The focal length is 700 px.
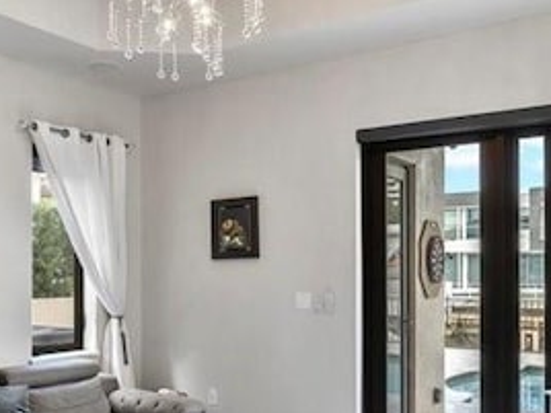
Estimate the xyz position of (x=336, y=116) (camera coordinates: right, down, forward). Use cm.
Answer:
(39, -60, 487)

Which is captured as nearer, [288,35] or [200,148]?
[288,35]

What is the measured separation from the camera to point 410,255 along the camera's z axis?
15.6 feet

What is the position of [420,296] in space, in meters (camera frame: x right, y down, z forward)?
(0.94, 0.61, 4.73)

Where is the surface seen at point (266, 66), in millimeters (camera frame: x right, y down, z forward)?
(-85, -972, 5021)

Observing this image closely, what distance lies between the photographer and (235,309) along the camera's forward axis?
5157 mm

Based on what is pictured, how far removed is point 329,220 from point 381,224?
340 millimetres

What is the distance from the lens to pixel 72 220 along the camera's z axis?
485cm

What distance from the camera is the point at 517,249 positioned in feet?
14.1

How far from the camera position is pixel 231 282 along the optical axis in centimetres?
520

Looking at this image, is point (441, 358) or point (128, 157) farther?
point (128, 157)

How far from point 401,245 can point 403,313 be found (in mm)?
456

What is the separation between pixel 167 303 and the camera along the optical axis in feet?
18.0

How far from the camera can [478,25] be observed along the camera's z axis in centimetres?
439

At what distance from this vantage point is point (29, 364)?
443 centimetres

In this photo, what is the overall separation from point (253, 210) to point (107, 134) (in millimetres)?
1282

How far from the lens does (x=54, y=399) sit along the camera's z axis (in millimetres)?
4123

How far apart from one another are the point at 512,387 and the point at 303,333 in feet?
4.47

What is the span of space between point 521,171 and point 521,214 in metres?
0.26

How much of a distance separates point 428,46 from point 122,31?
1.94m
